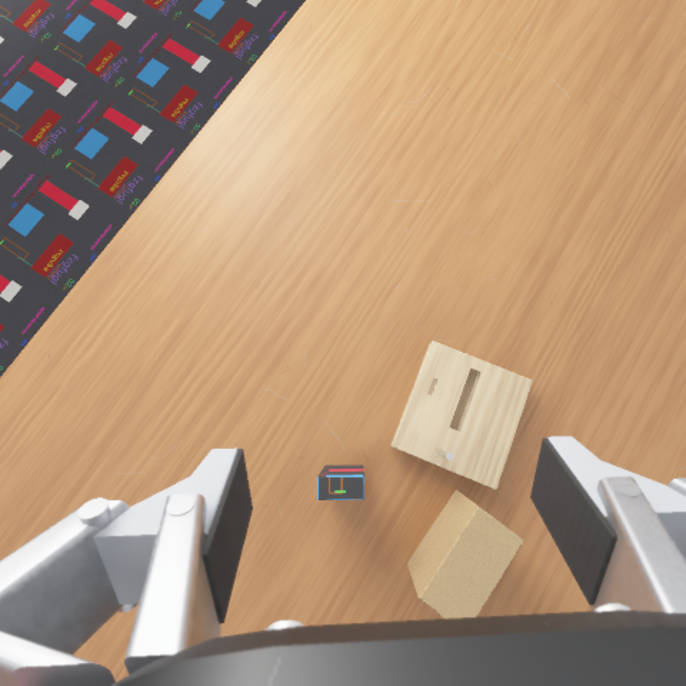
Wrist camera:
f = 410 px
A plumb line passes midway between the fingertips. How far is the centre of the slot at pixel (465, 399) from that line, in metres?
About 0.083 m

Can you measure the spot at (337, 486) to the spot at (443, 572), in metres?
About 0.087 m

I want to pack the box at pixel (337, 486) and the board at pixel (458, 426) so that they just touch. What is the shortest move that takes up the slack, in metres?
About 0.027 m

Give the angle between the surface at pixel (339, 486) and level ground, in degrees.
About 0 degrees

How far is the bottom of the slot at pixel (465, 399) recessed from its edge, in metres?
About 0.010 m

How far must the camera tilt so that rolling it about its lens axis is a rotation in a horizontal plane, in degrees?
About 10 degrees

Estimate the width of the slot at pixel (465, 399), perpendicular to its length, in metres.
About 0.009 m

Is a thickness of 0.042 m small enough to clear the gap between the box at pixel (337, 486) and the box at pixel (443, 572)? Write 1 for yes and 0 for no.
1

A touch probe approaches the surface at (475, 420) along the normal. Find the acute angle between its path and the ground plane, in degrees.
About 90 degrees

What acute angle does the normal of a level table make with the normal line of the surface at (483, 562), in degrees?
About 0 degrees

